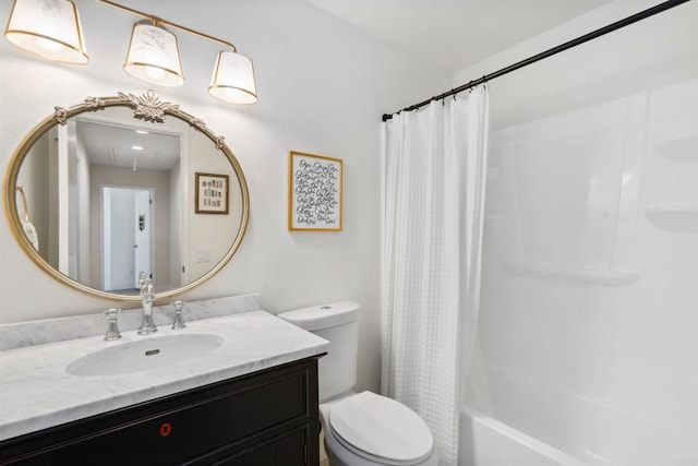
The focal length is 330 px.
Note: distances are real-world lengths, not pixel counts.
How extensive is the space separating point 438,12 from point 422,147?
73 centimetres

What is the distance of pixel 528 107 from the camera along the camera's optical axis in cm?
208

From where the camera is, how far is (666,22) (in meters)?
1.59

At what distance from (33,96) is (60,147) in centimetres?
17

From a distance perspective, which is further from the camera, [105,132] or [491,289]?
[491,289]

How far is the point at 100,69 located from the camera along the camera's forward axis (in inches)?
48.3

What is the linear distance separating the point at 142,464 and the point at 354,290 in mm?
1286

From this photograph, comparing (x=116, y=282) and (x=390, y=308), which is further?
(x=390, y=308)

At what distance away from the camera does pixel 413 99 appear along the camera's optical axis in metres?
2.24

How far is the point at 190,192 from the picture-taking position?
4.68 feet

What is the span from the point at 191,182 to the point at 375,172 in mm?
1059

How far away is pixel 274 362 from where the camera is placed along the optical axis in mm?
1021

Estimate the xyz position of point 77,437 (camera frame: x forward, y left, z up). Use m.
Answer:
(0.75, 0.62, -0.46)

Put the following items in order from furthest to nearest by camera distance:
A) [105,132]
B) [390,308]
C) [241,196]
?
[390,308]
[241,196]
[105,132]

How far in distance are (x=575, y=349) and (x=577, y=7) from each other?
1875 millimetres

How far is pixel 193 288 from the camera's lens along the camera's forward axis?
1412 mm

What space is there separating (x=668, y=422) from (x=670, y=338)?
39cm

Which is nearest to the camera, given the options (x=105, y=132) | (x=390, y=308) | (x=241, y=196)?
(x=105, y=132)

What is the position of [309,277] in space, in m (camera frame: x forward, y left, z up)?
(1.78, 0.21, -0.24)

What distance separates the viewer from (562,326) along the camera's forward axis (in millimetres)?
1882

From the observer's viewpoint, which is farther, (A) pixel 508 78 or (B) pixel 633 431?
(A) pixel 508 78

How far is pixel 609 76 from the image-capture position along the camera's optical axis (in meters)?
1.76

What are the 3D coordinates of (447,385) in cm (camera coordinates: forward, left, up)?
(161, -48, -74)
